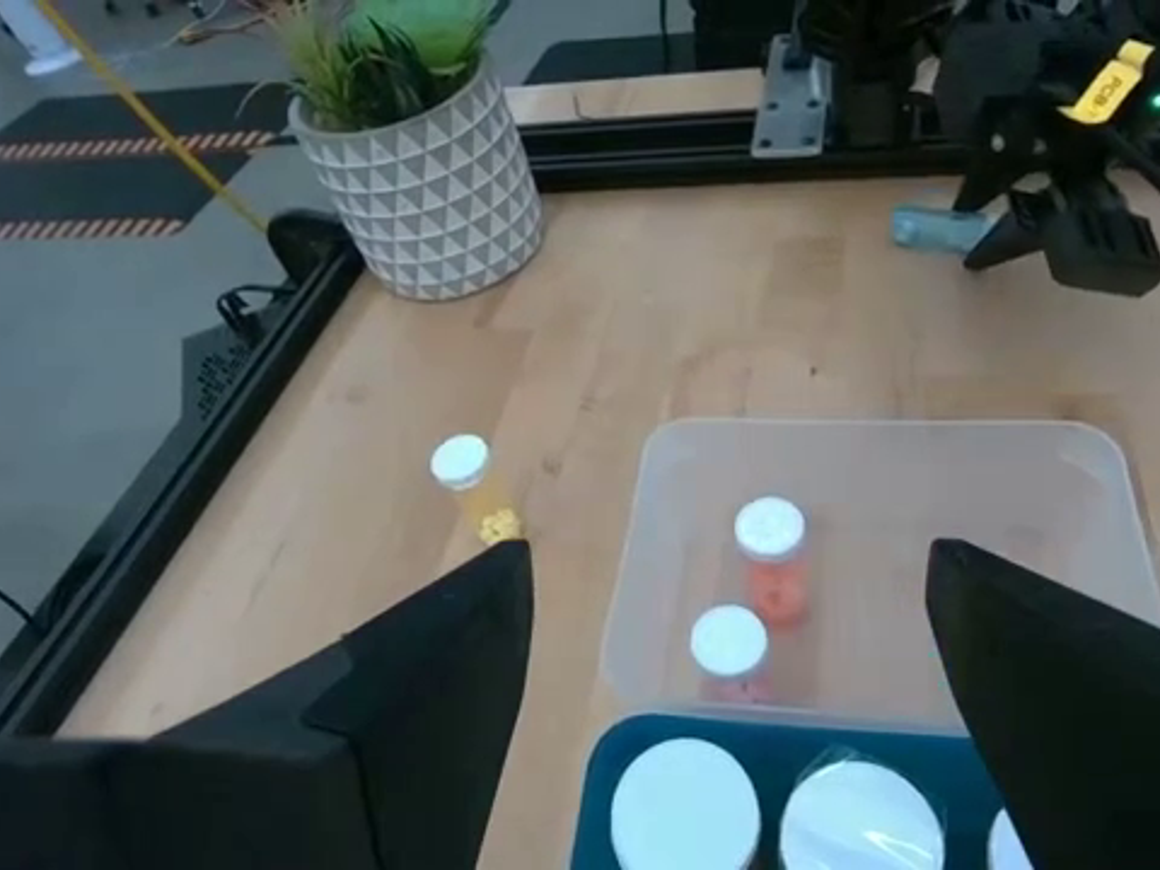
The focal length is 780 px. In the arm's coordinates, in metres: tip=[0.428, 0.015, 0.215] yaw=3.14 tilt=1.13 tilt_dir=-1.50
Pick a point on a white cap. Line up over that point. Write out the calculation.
White cap: at (687, 805)
Going straight down, the gripper lands: below the picture
Error right in the picture: about -0.026 m
Error up in the picture: about 0.021 m
Picture right, in the arm's axes = (cos(yaw), sin(yaw)) = (cos(3.14), sin(3.14)) = (-1.000, 0.002)
Picture up, in the arm's axes = (-sin(yaw), cos(yaw)) = (-0.002, -1.000)
Move = error right * picture right + error up * picture up = -0.026 * (-1.000, 0.002) + 0.021 * (-0.002, -1.000) = (0.026, -0.021) m
New position = tip + move = (0.428, 0.015) + (0.026, -0.021) = (0.454, -0.006) m
Distance to move = sqrt(0.026^2 + (-0.021)^2) = 0.033 m
Lined up to begin with (within 0.02 m)? 0.033 >= 0.02, so no
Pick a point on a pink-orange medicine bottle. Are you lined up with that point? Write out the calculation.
Pink-orange medicine bottle: at (772, 523)
Going straight down, the gripper lands: below the picture
Error right in the picture: about 0.009 m
Error up in the picture: about 0.122 m
Picture right, in the arm's axes = (cos(yaw), sin(yaw)) = (cos(3.14), sin(3.14)) = (-1.000, 0.002)
Picture up, in the arm's axes = (-sin(yaw), cos(yaw)) = (-0.002, -1.000)
Move = error right * picture right + error up * picture up = 0.009 * (-1.000, 0.002) + 0.122 * (-0.002, -1.000) = (-0.009, -0.122) m
New position = tip + move = (0.428, 0.015) + (-0.009, -0.122) = (0.419, -0.107) m
Distance to move = sqrt((-0.009)^2 + (-0.122)^2) = 0.122 m
Lined up (within 0.02 m)? 0.122 >= 0.02, so no
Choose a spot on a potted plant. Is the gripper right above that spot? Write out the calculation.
Potted plant: at (402, 119)
Going straight down, the gripper lands: below the picture
Error right in the picture: about -0.174 m
Error up in the picture: about 0.382 m
Picture right, in the arm's axes = (cos(yaw), sin(yaw)) = (cos(3.14), sin(3.14)) = (-1.000, 0.002)
Picture up, in the arm's axes = (-sin(yaw), cos(yaw)) = (-0.002, -1.000)
Move = error right * picture right + error up * picture up = -0.174 * (-1.000, 0.002) + 0.382 * (-0.002, -1.000) = (0.173, -0.382) m
New position = tip + move = (0.428, 0.015) + (0.173, -0.382) = (0.601, -0.367) m
Distance to move = sqrt(0.173^2 + (-0.382)^2) = 0.419 m
Lined up (within 0.02 m)? 0.419 >= 0.02, so no
